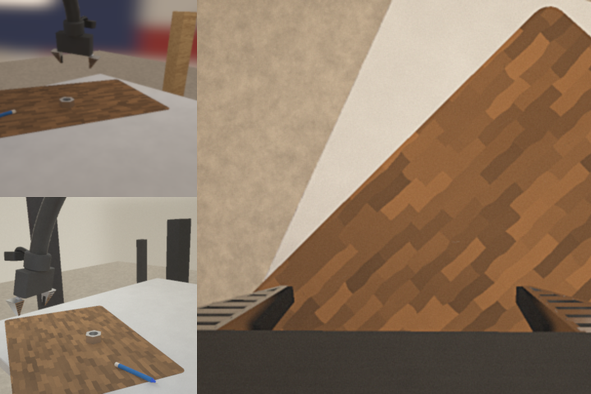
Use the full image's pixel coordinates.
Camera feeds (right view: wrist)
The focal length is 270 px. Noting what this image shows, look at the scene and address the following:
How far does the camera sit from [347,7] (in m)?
1.036

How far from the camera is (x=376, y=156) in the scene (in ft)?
0.711

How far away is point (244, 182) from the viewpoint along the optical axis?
1.101 m

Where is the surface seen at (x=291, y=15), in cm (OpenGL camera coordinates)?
(-40.2, 71.0, -107.6)

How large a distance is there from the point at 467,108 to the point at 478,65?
0.114 feet

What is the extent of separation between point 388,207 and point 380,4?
3.567 feet

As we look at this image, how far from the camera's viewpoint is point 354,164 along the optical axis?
0.220 metres

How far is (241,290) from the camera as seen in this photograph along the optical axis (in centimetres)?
109.6

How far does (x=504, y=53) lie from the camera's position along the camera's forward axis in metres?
0.199

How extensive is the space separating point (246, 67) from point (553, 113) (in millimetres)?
1240

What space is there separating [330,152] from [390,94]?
68 millimetres

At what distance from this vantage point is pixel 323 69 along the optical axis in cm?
104.9

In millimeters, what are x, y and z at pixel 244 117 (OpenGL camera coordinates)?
(-591, 316, -1105)

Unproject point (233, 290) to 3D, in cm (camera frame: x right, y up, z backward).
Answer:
(-63.2, -36.7, -110.2)

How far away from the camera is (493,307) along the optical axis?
0.649 ft

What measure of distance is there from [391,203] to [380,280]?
0.062m

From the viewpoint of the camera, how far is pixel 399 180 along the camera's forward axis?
0.212m
